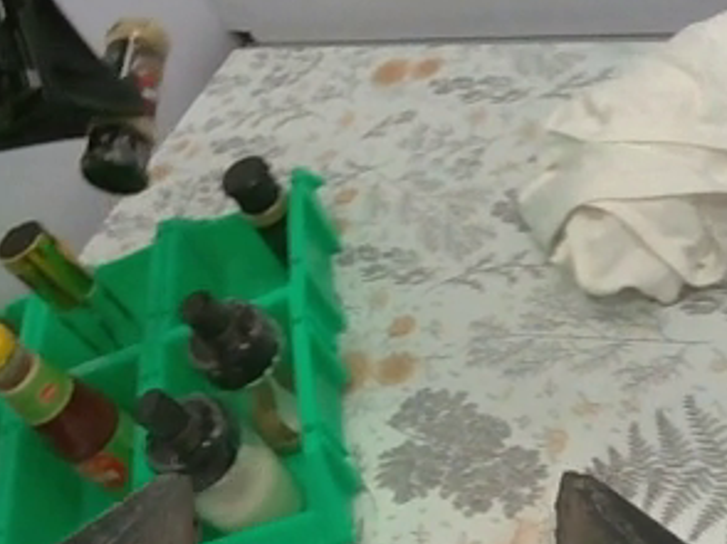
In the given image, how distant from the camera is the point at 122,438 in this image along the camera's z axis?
25.73 inches

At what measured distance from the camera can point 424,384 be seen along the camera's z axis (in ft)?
2.235

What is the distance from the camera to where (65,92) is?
530mm

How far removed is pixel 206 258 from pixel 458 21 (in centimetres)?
34.9

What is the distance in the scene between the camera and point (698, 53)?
0.677 meters

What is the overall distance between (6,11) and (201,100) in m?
0.563

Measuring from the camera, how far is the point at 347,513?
600 mm

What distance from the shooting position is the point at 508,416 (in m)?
0.633

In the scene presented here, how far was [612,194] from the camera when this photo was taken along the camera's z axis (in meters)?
0.639

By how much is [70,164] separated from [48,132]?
45.2 cm

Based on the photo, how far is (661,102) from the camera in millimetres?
669

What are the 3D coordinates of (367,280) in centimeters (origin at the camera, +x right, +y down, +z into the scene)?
(0.3, 0.8, 77.5)

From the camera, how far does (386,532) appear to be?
2.008 feet

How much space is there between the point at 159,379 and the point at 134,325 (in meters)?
0.105

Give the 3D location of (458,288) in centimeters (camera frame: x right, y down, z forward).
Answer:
(7.1, 1.3, 73.0)

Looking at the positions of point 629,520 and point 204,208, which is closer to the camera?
point 629,520

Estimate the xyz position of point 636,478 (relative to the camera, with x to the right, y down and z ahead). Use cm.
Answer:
(16.3, 12.3, 56.5)

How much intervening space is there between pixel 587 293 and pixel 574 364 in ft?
0.200

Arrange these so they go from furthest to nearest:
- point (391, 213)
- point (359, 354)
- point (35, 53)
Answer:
1. point (391, 213)
2. point (359, 354)
3. point (35, 53)

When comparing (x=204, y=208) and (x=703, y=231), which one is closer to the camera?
(x=703, y=231)

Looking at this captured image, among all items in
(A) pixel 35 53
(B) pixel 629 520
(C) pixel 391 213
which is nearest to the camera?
(B) pixel 629 520

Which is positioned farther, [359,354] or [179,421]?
[359,354]

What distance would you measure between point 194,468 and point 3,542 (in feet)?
0.553
